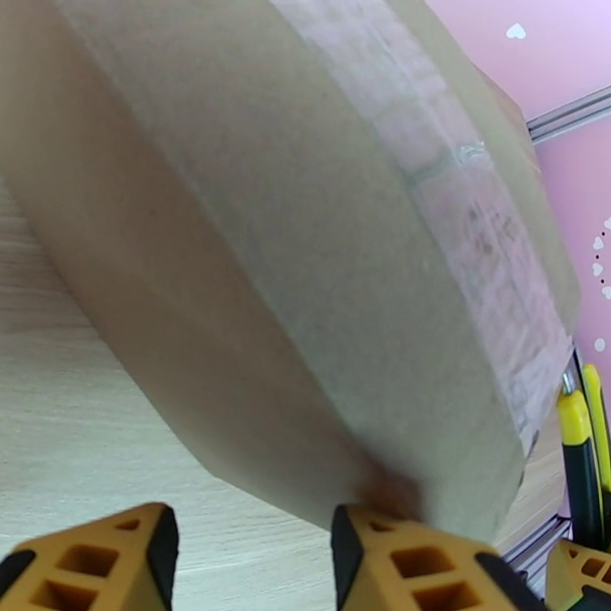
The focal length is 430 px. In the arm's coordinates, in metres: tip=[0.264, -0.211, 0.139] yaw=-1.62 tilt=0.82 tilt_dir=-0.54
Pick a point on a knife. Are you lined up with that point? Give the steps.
Knife: at (582, 443)
Spot straight below the gripper: (139, 454)
Gap right in the picture ≈ 0.117 m
Gap up in the picture ≈ 0.005 m
Picture right, in the arm's axes = (cos(yaw), sin(yaw)) = (cos(-1.62), sin(-1.62)) = (-0.049, -0.999)
Picture up, in the arm's axes = (-sin(yaw), cos(yaw)) = (0.999, -0.049)
Move = gap right · picture right + gap up · picture up = 0.117 · (-0.049, -0.999) + 0.005 · (0.999, -0.049) = (-0.001, -0.117) m
Goal = tip + move = (0.264, -0.211) + (-0.001, -0.117) = (0.263, -0.328) m
Length of the move = √((-0.001)² + (-0.117)²) = 0.117 m
Lined up (within 0.02 m)? 0.117 ≥ 0.02, so no
